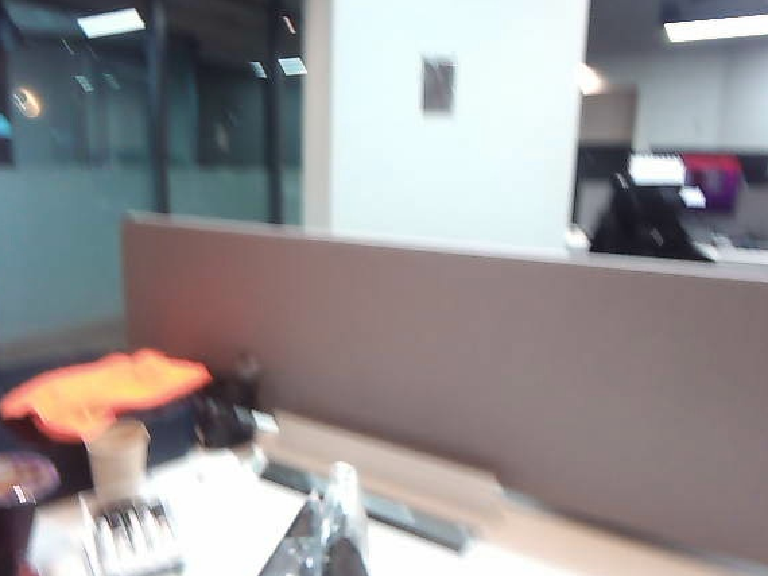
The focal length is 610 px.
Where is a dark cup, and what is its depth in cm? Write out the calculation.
Position in the image: (2, 486)
Edges: (4, 453), (21, 558)
Size in pixels = sqrt((21 - 4)^2 + (558 - 453)^2) = 106 px
Actual size: about 11.6 cm
Distance = focal length * actual size / size in pixels = 610 * 11.6 / 106 = 66.8 cm
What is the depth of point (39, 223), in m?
2.921
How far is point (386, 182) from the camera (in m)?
2.096
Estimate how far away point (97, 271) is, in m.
3.183
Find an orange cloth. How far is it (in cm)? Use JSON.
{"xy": [73, 402], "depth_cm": 81.5}
